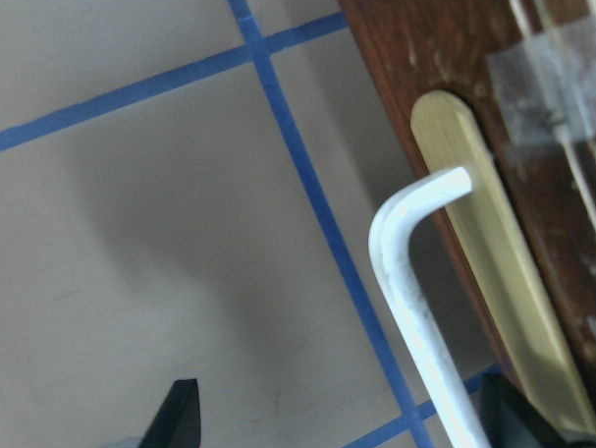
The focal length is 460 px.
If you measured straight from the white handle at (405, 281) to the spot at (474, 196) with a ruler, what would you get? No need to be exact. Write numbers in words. three centimetres
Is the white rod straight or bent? The white rod is bent near its upper end.
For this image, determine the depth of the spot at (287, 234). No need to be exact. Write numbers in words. twenty-six centimetres
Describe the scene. The view looks down at pale grey tiles with blue lines between them. On the right is a dark brown wooden surface with a flat tan strip with a rounded end and a piece of clear tape over a thin light rod. A bent white rod runs down in front of it, and dark gripper fingers show at the bottom edge.
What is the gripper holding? Nothing clearly visible
